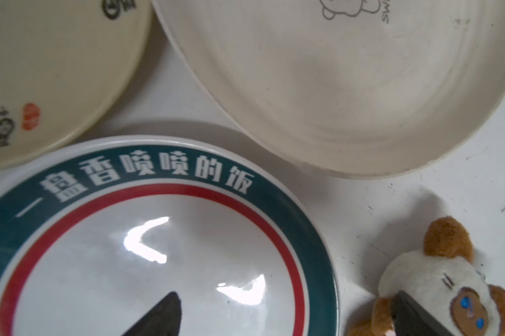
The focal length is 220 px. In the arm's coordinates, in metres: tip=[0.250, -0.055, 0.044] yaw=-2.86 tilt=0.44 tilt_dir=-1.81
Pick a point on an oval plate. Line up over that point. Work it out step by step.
Oval plate: pixel (125, 220)
Where the gripper would land: (269, 267)
Error right in the image ≈ -0.072 m
Error up in the image ≈ 0.029 m
Image right, in the arm's axes = (cos(yaw), sin(yaw)) = (cos(-2.86), sin(-2.86)) = (-0.961, -0.278)
Image up, in the arm's axes = (-sin(yaw), cos(yaw)) = (0.278, -0.961)
Move = error right · image right + error up · image up = -0.072 · (-0.961, -0.278) + 0.029 · (0.278, -0.961) = (0.077, -0.008) m
Goal = tip + move = (0.250, -0.055) + (0.077, -0.008) = (0.327, -0.063) m
Length of the move = √(0.077² + (-0.008)²) = 0.077 m
Lined up already (within 0.02 m)? 0.077 ≥ 0.02, so no
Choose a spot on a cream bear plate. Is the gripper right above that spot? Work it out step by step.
Cream bear plate: pixel (359, 77)
Where the gripper would land: (269, 267)
Error right in the image ≈ 0.053 m
Error up in the image ≈ 0.101 m
Image right, in the arm's axes = (cos(yaw), sin(yaw)) = (cos(-2.86), sin(-2.86)) = (-0.961, -0.278)
Image up, in the arm's axes = (-sin(yaw), cos(yaw)) = (0.278, -0.961)
Move = error right · image right + error up · image up = 0.053 · (-0.961, -0.278) + 0.101 · (0.278, -0.961) = (-0.023, -0.112) m
Goal = tip + move = (0.250, -0.055) + (-0.023, -0.112) = (0.227, -0.167) m
Length of the move = √((-0.023)² + (-0.112)²) = 0.114 m
Lined up (within 0.02 m)? 0.114 ≥ 0.02, so no
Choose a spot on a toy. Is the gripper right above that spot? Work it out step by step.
Toy: pixel (475, 308)
Where the gripper would land: (269, 267)
Error right in the image ≈ 0.106 m
Error up in the image ≈ -0.019 m
Image right, in the arm's axes = (cos(yaw), sin(yaw)) = (cos(-2.86), sin(-2.86)) = (-0.961, -0.278)
Image up, in the arm's axes = (-sin(yaw), cos(yaw)) = (0.278, -0.961)
Move = error right · image right + error up · image up = 0.106 · (-0.961, -0.278) + (-0.019) · (0.278, -0.961) = (-0.107, -0.011) m
Goal = tip + move = (0.250, -0.055) + (-0.107, -0.011) = (0.143, -0.066) m
Length of the move = √((-0.107)² + (-0.011)²) = 0.108 m
Lined up (within 0.02 m)? 0.108 ≥ 0.02, so no
